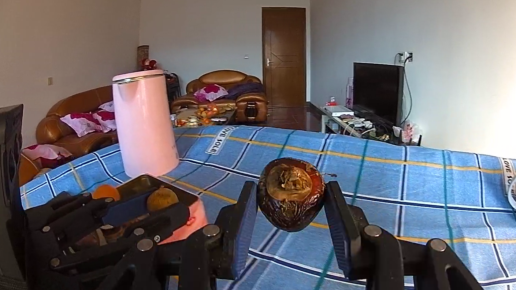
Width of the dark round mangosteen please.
0.035m
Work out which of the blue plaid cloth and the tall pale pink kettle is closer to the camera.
the blue plaid cloth
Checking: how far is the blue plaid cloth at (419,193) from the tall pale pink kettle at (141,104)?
0.523m
